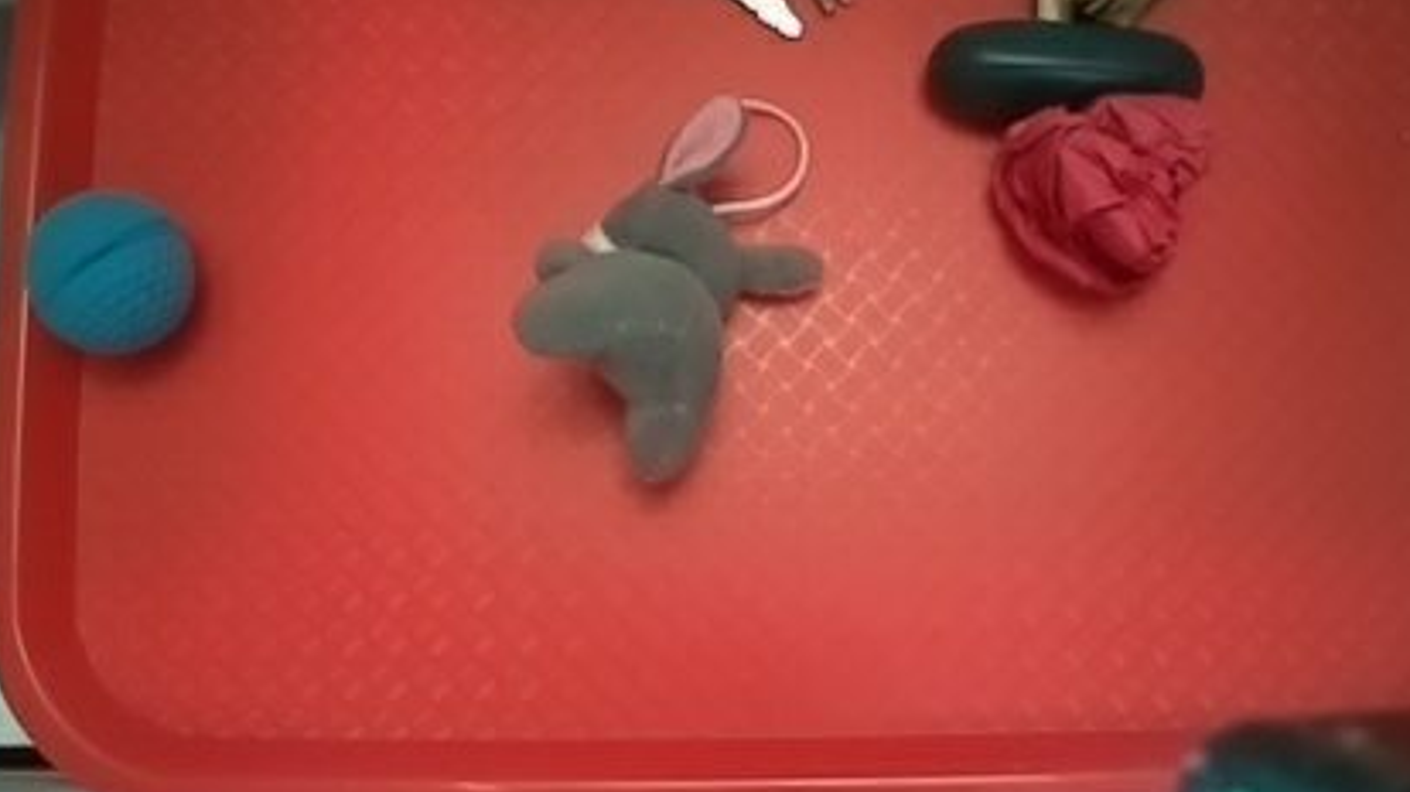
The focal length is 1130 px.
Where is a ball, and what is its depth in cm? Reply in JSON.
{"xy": [110, 271], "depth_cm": 28.4}
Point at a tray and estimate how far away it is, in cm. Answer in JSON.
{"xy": [752, 657], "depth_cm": 30.3}
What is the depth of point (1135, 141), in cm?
29.1
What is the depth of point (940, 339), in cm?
31.2
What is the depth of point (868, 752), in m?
0.29
